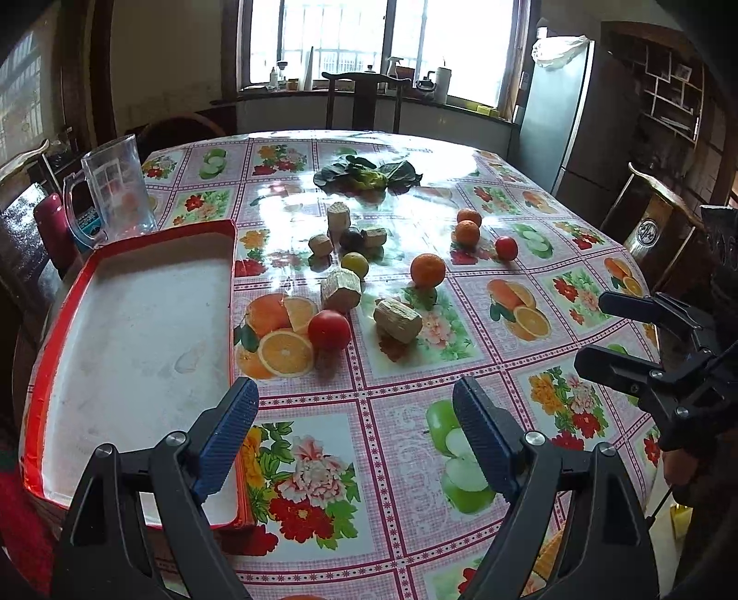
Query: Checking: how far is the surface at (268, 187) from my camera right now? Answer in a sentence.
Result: Its depth is about 41.0 centimetres.
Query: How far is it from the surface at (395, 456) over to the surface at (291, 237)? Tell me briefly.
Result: Roughly 26.2 centimetres in a straight line.
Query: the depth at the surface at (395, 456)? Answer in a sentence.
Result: Its depth is about 16.4 centimetres.
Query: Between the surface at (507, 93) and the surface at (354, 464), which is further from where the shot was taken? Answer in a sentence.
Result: The surface at (507, 93) is farther.
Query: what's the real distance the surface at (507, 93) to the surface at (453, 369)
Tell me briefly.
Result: Just about 202.8 centimetres.
